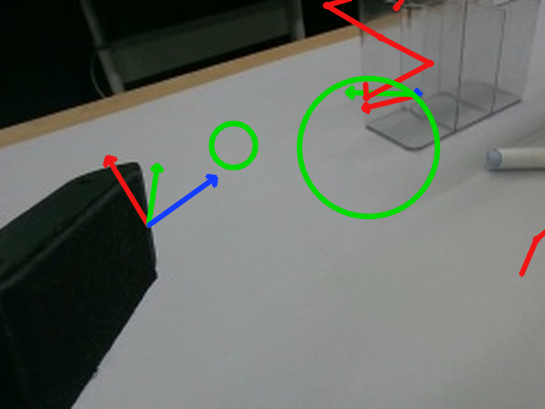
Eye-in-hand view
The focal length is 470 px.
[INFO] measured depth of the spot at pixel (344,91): 43.9 cm
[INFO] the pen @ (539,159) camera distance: 28.3 cm
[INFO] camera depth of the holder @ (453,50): 30.1 cm
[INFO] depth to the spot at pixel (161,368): 22.0 cm
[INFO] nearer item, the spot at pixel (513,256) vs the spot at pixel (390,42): the spot at pixel (513,256)
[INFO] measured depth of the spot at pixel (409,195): 29.1 cm
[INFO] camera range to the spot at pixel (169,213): 32.3 cm
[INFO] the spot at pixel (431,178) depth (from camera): 30.3 cm
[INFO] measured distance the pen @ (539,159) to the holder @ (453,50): 9.2 cm
